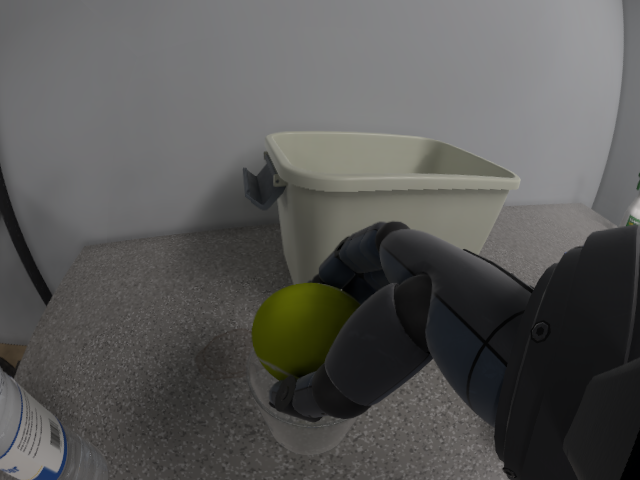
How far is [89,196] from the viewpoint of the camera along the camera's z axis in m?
0.353

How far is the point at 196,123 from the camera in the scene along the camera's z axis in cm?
36.2

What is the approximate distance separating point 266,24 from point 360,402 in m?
0.452

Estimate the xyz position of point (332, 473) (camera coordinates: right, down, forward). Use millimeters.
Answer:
(10, 182, 156)

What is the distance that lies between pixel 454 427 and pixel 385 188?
0.223 metres

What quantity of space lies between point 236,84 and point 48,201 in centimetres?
41.7

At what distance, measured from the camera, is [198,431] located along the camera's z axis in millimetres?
174

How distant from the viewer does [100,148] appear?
1.060 feet

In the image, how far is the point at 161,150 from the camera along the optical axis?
0.365 metres

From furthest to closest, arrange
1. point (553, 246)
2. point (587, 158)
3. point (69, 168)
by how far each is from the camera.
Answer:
1. point (587, 158)
2. point (553, 246)
3. point (69, 168)

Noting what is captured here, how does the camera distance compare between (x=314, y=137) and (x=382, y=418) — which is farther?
(x=314, y=137)

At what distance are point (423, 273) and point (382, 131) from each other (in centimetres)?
44.0

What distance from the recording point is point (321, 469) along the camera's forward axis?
159 millimetres

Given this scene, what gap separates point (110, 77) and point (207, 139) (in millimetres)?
202

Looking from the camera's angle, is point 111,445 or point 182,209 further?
point 182,209

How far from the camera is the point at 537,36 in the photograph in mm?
401

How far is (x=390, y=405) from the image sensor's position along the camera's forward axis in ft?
0.690

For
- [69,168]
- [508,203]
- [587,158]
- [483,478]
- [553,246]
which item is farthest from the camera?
[587,158]

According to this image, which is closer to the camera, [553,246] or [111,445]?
[111,445]

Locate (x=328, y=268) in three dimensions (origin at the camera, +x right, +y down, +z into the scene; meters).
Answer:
(0.005, 0.016, 0.153)

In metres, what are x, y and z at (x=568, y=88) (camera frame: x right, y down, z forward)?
(0.805, -0.491, 0.511)

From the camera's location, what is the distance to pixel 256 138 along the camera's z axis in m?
0.405

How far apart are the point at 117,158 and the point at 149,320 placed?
27.2 centimetres
